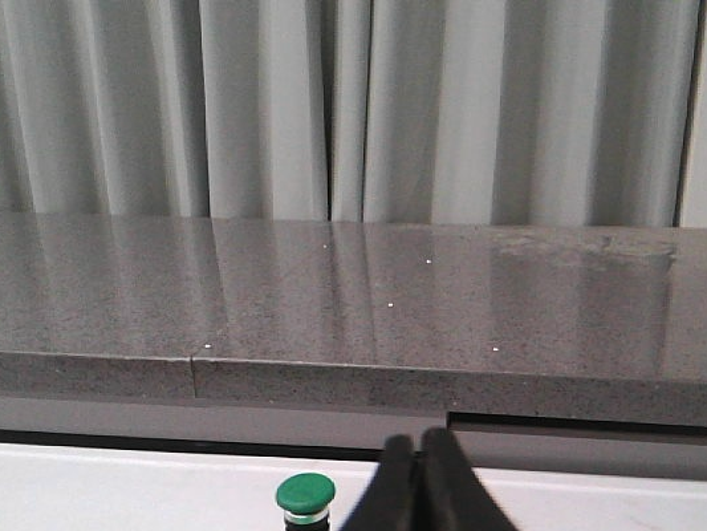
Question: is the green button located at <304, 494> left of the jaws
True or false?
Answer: true

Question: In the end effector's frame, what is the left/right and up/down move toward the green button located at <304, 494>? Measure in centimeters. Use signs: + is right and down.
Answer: [-7.5, 19.0]

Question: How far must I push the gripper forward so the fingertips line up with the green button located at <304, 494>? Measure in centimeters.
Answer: 25.1

